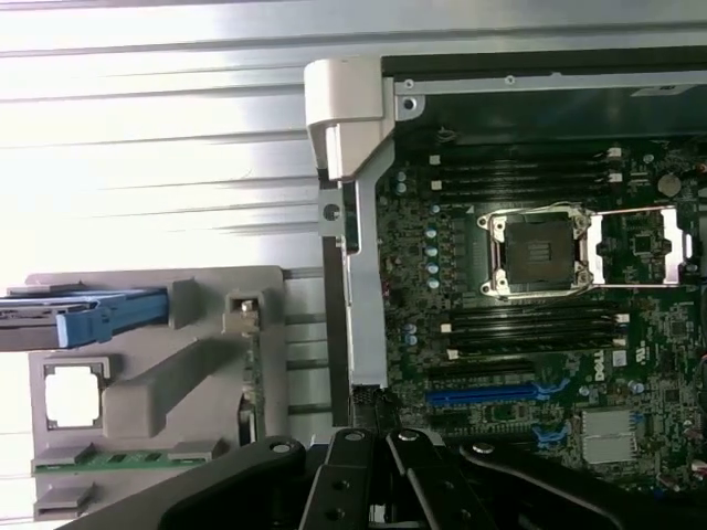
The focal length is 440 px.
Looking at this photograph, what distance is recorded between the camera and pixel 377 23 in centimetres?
36.9

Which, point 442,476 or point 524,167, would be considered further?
point 524,167

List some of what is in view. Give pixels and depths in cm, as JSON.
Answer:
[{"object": "motherboard", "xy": [530, 332], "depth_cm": 36.4}, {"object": "pale latch", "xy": [348, 110], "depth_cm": 20.6}]

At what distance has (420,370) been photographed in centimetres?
36.4

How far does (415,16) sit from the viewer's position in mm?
369

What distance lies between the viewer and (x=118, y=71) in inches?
14.50

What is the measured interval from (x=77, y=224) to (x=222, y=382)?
0.185 meters

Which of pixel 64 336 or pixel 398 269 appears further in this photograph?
pixel 398 269

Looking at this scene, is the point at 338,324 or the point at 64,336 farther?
the point at 338,324

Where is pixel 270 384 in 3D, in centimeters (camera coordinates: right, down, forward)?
(-7.2, 10.0, 37.7)

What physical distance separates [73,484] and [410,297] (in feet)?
1.083

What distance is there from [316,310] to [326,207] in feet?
0.559

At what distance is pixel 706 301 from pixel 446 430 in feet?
0.813

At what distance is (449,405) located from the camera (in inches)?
14.41

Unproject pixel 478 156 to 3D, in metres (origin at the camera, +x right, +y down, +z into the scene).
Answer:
(0.104, -0.094, 0.358)

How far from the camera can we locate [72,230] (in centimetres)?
37.2

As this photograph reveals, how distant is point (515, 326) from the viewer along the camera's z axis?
1.193 feet

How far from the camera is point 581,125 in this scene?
322mm
